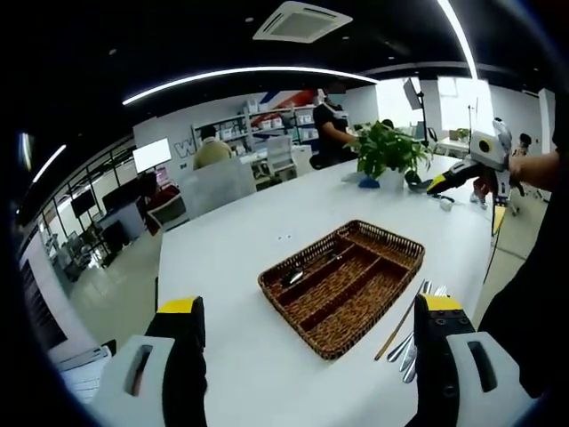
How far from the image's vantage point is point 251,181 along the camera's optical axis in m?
1.224

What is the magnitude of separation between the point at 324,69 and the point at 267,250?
489.7 centimetres

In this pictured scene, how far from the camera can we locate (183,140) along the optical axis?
3840mm

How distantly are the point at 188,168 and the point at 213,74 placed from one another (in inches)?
98.03

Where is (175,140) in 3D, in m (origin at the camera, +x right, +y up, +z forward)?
(-3.275, 2.033, 3.719)

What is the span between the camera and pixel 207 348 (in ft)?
0.958

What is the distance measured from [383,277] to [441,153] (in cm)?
338.5

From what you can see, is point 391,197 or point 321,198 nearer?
point 391,197

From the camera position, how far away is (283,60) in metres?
3.127

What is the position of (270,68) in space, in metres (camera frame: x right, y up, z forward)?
(-0.703, 3.359, 3.140)

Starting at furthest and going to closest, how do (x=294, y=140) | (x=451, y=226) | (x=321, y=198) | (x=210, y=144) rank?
(x=294, y=140), (x=210, y=144), (x=321, y=198), (x=451, y=226)

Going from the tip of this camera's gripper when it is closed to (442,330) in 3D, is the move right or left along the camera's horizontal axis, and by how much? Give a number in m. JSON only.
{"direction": "right", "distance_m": 0.066}

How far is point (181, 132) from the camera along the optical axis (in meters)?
3.755

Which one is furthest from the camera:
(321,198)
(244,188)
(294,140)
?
(294,140)

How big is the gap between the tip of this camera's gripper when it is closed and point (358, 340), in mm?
257

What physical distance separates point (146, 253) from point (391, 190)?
342.5cm

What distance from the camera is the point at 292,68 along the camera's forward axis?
3.323m

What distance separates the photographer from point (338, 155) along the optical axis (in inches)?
63.88

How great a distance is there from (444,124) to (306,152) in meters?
3.894

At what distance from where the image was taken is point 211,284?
0.479m

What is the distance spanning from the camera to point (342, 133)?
4.872 feet

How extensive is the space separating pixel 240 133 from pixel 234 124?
13.43 inches

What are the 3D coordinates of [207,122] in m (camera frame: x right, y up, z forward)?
(-2.506, 2.553, 4.029)

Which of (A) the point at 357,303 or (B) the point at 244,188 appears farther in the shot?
(B) the point at 244,188

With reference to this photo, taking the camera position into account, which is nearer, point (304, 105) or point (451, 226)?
point (451, 226)

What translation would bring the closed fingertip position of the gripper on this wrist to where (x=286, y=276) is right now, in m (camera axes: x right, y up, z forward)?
(-0.037, -0.097, 0.342)

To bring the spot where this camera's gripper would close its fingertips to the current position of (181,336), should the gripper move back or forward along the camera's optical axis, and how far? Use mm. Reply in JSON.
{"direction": "back", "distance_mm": 64}
